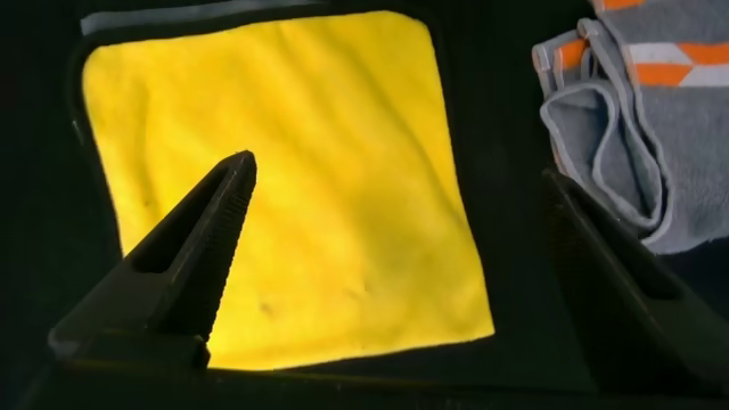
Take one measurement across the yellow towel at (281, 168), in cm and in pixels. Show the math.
Physical span ≈ 26.5 cm
Edges: (259, 22), (311, 362)
Span in the image = sqrt((311 - 259)^2 + (362 - 22)^2) = 344 px
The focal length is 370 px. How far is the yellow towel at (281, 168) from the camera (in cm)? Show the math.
Distance from the camera = focal length * physical span / span in the image = 370 * 26.5 / 344 = 28.5 cm
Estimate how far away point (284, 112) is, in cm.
28.2
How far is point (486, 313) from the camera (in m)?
0.293
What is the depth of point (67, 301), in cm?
28.2
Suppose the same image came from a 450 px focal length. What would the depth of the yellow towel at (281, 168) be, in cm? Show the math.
Distance from the camera = focal length * physical span / span in the image = 450 * 26.5 / 344 = 34.7 cm
